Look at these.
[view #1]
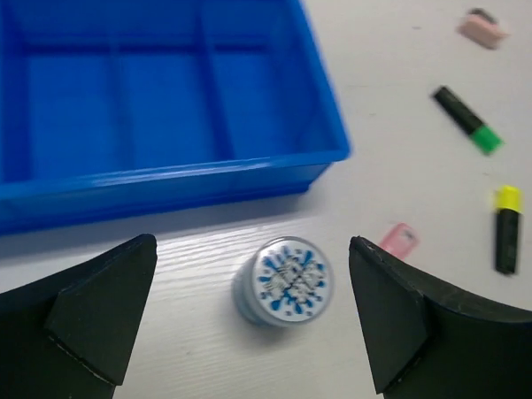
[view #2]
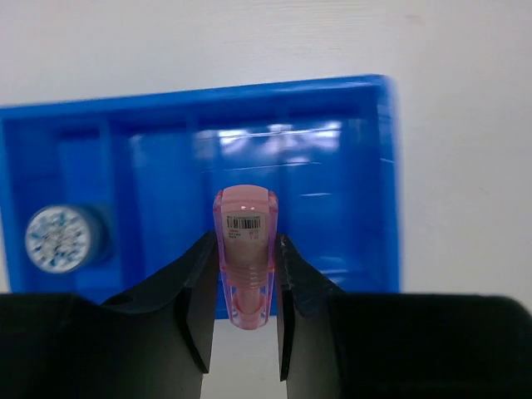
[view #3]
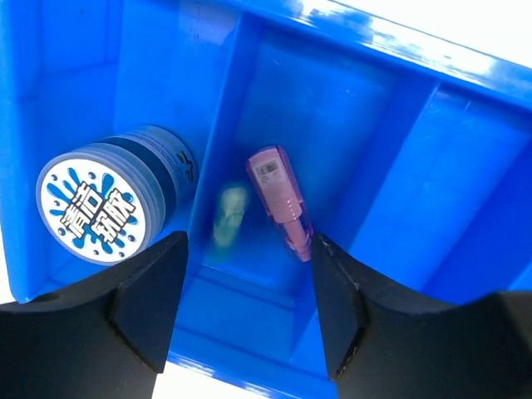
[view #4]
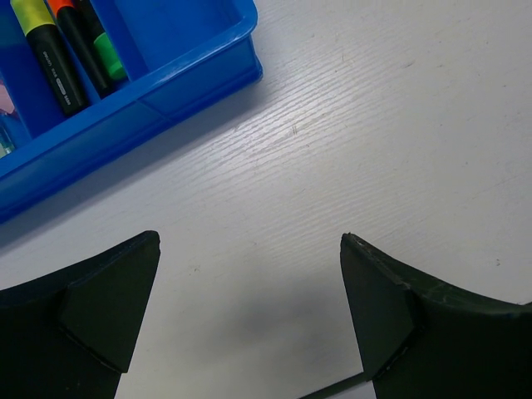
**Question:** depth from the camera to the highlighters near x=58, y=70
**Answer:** The camera is 26.6 cm from the highlighters near x=58, y=70.

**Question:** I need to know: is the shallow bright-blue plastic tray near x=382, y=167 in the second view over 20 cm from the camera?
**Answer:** Yep.

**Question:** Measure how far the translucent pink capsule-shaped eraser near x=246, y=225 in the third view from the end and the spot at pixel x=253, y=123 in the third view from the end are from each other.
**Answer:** Just about 23.8 cm.

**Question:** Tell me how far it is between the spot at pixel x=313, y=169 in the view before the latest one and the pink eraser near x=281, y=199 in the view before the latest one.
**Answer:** About 2.9 cm, straight-line.

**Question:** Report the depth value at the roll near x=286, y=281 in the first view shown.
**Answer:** Its depth is about 24.5 cm.

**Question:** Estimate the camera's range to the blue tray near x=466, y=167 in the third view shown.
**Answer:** Around 19.5 cm.

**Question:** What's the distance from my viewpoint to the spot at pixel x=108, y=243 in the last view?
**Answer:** I'd estimate 28.4 cm.

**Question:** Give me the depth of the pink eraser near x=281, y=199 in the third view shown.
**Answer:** It's about 20.9 cm away.

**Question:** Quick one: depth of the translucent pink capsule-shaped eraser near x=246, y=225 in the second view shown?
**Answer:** 13.2 cm or so.

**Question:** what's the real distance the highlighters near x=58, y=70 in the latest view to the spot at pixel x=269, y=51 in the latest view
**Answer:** About 17.5 cm.

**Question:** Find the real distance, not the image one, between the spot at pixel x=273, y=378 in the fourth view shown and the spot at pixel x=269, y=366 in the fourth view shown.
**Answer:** approx 1.0 cm

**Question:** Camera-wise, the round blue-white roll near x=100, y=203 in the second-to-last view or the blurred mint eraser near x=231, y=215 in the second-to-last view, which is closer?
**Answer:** The round blue-white roll sits closer.

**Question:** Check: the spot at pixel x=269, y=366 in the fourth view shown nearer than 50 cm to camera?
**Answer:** Yep.

